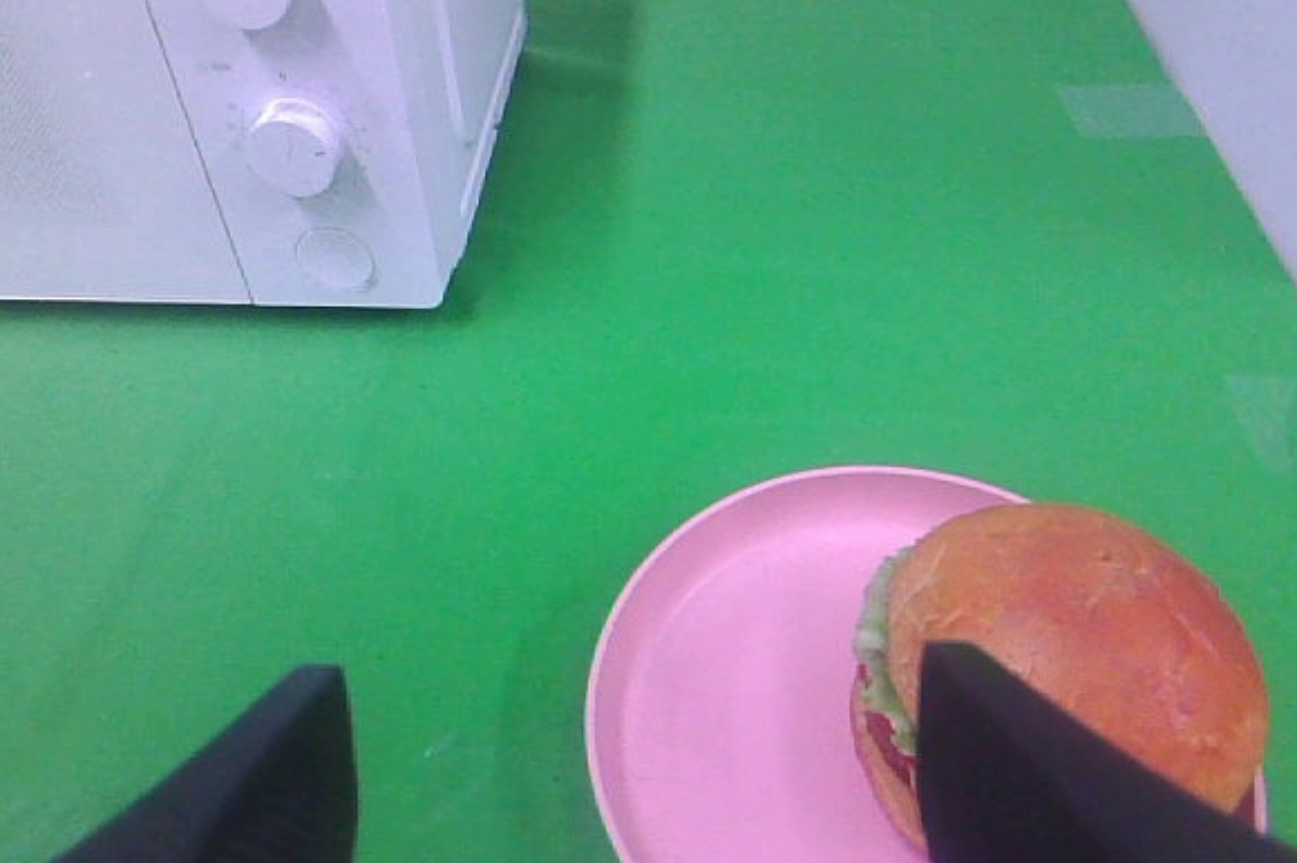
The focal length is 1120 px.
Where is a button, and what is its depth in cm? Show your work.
Pixel: (334, 255)
Opposite edges: (298, 258), (372, 258)
Apparent span = 372 − 298 = 74 px
Actual span ≈ 3.4 cm
Depth = focal length × actual span / apparent span = 1120 × 3.4 / 74 = 51.5 cm
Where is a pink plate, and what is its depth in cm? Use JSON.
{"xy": [750, 835], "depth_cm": 37.3}
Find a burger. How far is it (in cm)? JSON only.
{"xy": [1083, 602], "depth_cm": 31.9}
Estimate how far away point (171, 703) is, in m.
0.411
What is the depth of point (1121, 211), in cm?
60.8
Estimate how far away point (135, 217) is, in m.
0.503
